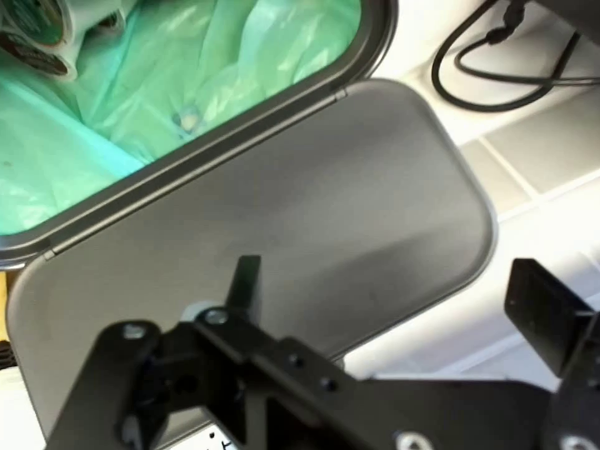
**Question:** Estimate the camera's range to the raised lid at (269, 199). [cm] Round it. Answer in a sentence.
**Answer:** From the viewpoint of this photo, the raised lid at (269, 199) is 23 centimeters away.

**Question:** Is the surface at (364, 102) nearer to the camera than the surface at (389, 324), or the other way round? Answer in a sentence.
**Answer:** Of the surface at (389, 324) and the surface at (364, 102), the one in front from the camera's view is the surface at (389, 324).

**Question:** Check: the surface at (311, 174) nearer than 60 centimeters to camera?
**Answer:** yes

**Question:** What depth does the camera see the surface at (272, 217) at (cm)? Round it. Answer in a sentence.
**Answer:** The range from the camera to the surface at (272, 217) is 23 centimeters.

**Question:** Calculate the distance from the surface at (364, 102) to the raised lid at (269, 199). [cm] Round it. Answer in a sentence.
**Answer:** The 3D distance between the surface at (364, 102) and the raised lid at (269, 199) comes to 7 centimeters.

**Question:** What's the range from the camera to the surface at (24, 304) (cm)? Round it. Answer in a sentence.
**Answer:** The distance from the camera to the surface at (24, 304) is 23 centimeters.

